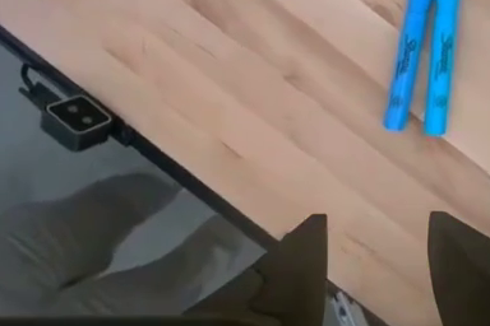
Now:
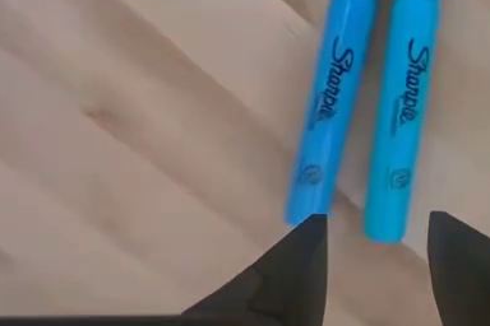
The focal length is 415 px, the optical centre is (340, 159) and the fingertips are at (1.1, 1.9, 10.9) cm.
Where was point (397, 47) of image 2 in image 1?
[436, 37]
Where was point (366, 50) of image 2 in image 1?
[422, 39]
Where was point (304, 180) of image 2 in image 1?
[392, 104]
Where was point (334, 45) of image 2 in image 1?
[406, 38]
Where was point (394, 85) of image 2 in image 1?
[436, 55]
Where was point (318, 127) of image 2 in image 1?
[399, 77]
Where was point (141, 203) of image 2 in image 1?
[309, 123]
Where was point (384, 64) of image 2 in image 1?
[431, 45]
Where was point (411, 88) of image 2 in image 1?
[444, 57]
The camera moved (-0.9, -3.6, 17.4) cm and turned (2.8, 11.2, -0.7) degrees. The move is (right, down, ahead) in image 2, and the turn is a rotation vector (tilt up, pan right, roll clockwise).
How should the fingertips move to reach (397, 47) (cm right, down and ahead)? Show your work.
Match in image 1: (436, 37)
Lens distortion: small
With the camera's turn undone = (436, 37) rotated by (-2.8, -11.2, 0.7) degrees = (354, 62)
Shift in x = 354 - 397 = -43 px
Pixels from centre = 354 - 340 = 14 px
Depth = (focal length * move right - pixels from centre * move ahead) / shift = (415 * (-0.9) - 14 * 17.4) / (-43) = (-373.5 - 243.6) / (-43) = -617.1 / (-43) = 14.4 cm
Right of the camera = (x - centre x) * depth / focal length = (397 - 340) * 14.4 / 415 = 2.0 cm
Down from the camera = (y - centre y) * depth / focal length = (47 - 159) * 14.4 / 415 = -3.9 cm
From the fingertips = (right, down, depth) - fingertips = (2.0, -3.9, 14.4) - (1.1, 1.9, 10.9) = (0.9, -5.8, 3.5) cm
Between the fingers? no
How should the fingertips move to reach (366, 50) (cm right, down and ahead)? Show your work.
Match in image 1: (422, 39)
Lens distortion: small
With the camera's turn undone = (422, 39) rotated by (-2.8, -11.2, 0.7) degrees = (341, 63)
Shift in x = 341 - 366 = -25 px
Pixels from centre = 341 - 340 = 1 px
Depth = (focal length * move right - pixels from centre * move ahead) / shift = (415 * (-0.9) - 1 * 17.4) / (-25) = (-373.5 - 17.4) / (-25) = -390.9 / (-25) = 15.6 cm
Right of the camera = (x - centre x) * depth / focal length = (366 - 340) * 15.6 / 415 = 1.0 cm
Down from the camera = (y - centre y) * depth / focal length = (50 - 159) * 15.6 / 415 = -4.1 cm
From the fingertips = (right, down, depth) - fingertips = (1.0, -4.1, 15.6) - (1.1, 1.9, 10.9) = (-0.1, -6.0, 4.7) cm
Between the fingers? no
